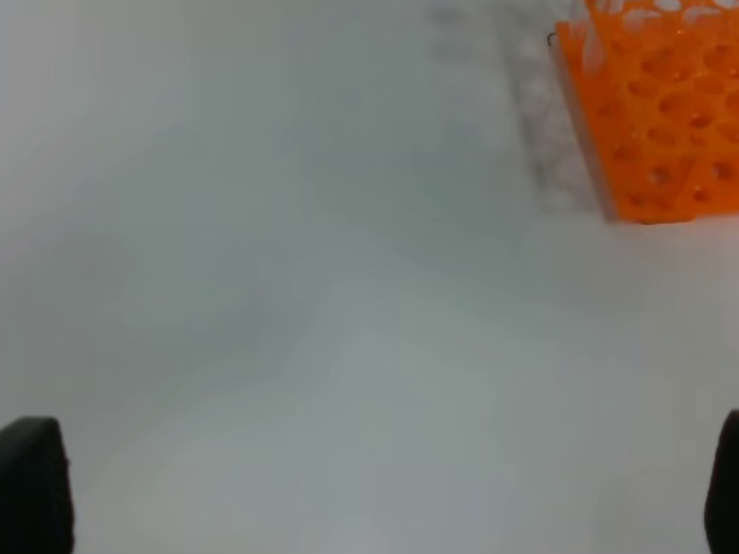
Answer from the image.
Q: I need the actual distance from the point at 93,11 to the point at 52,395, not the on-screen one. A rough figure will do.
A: 27 cm
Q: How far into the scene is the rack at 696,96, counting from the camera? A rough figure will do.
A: 39 cm
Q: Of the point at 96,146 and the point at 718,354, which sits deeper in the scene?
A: the point at 96,146
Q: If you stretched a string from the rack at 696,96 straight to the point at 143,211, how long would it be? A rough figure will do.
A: 27 cm
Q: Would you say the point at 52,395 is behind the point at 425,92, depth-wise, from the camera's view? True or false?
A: false
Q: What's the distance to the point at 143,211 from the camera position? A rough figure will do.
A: 42 cm
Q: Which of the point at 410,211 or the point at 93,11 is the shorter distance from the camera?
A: the point at 410,211
